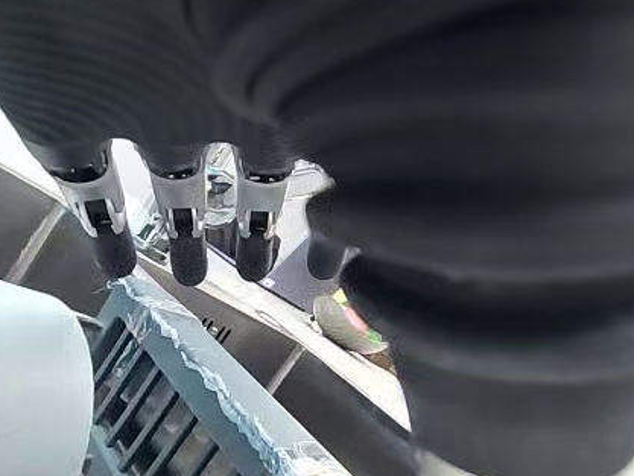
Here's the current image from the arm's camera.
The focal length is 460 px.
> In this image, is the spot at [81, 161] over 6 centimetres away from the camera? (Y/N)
Y.
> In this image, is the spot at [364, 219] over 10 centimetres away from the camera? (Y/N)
N.
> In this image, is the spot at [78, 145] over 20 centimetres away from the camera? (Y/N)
N.
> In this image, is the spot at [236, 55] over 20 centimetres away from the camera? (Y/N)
N.
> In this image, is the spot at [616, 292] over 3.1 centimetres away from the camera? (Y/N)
Y.
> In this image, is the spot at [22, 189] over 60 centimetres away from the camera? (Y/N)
N.
